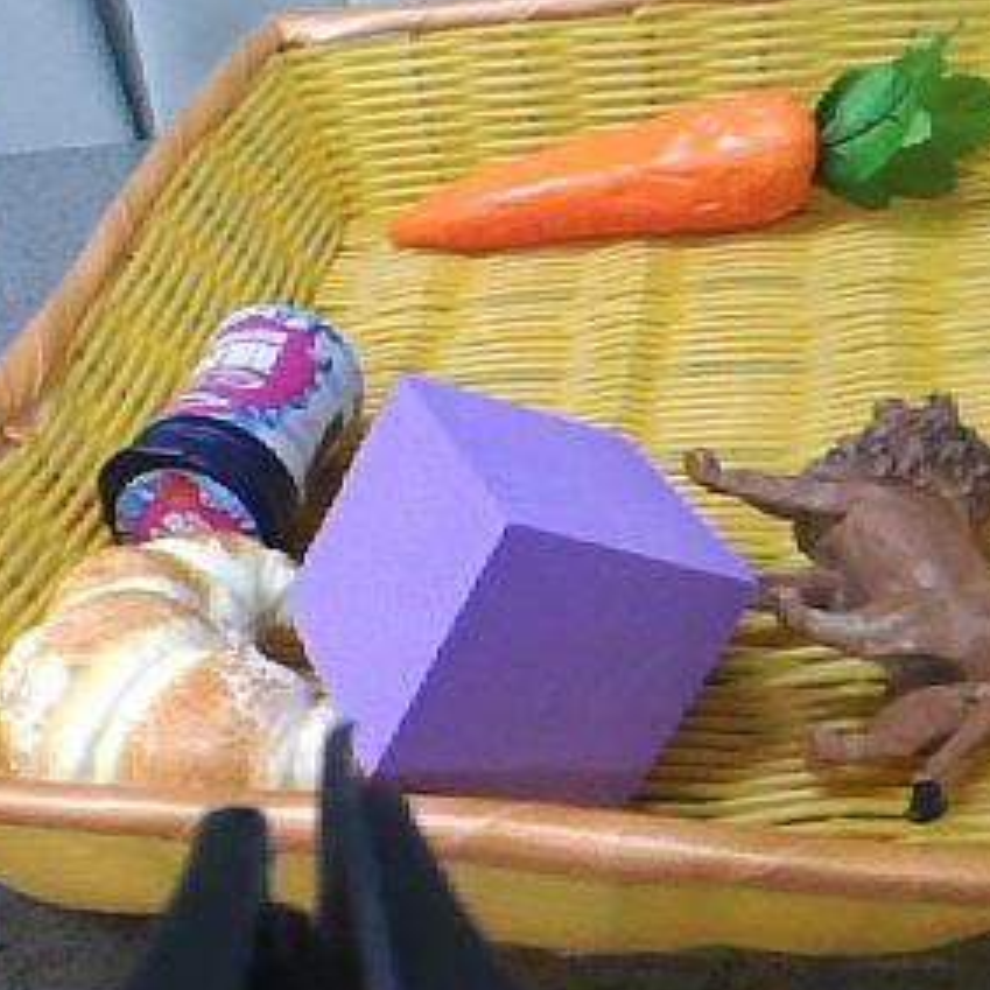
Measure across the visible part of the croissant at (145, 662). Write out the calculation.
Real size ~ 5.8 cm
Edge pixels: (1, 662), (285, 662)
Size in pixels = 285 - 1 = 284 px
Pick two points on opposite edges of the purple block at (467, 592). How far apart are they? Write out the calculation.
Real size ~ 8.0 cm
Edge pixels: (327, 522), (687, 702)
Size in pixels = sqrt((687 - 327)**2 + (702 - 522)**2) = 402 px
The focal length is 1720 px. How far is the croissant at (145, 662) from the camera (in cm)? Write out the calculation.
Distance = focal length * real size / size in pixels = 1720 * 5.8 / 284 = 35.1 cm
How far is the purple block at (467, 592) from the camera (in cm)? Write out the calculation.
Distance = focal length * real size / size in pixels = 1720 * 8.0 / 402 = 34.2 cm
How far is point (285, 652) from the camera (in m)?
0.398
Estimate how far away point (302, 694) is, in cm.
34.2
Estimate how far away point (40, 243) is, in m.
0.699
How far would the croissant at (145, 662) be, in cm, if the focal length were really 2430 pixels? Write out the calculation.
Distance = focal length * real size / size in pixels = 2430 * 5.8 / 284 = 49.6 cm
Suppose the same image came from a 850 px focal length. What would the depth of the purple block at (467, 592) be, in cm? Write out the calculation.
Distance = focal length * real size / size in pixels = 850 * 8.0 / 402 = 16.9 cm
